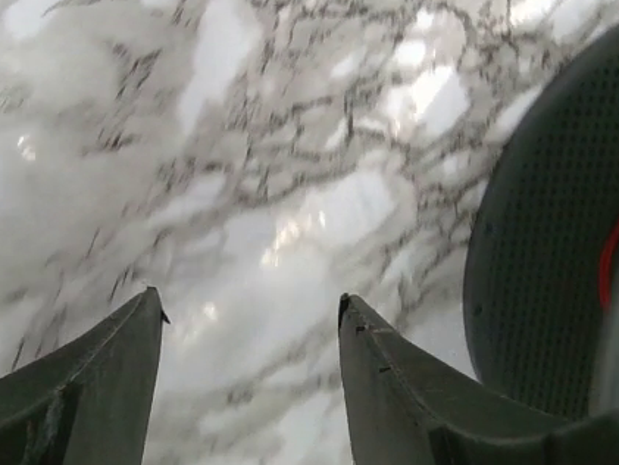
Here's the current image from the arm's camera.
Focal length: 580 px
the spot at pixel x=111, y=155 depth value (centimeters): 16.4
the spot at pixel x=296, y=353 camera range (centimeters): 20.0
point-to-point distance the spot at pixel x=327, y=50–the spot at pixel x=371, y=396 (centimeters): 11.4
